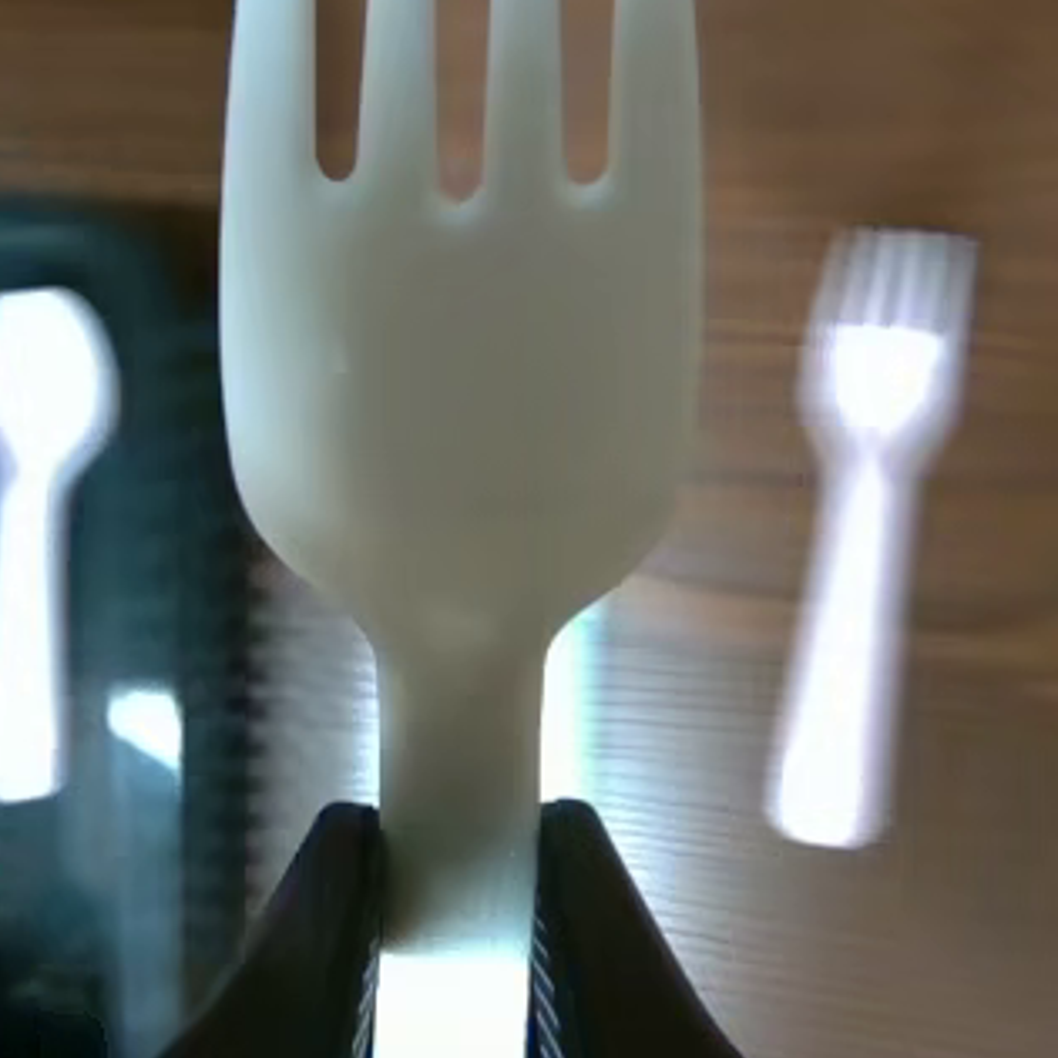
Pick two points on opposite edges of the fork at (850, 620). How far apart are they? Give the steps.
Physical size ≈ 16.2 cm
Endpoints: (822, 845), (899, 229)
Size in the image = √((899 - 822)² + (845 - 229)²) = 621 px
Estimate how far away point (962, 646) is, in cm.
27.4
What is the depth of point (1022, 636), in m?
0.270
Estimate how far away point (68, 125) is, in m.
0.292
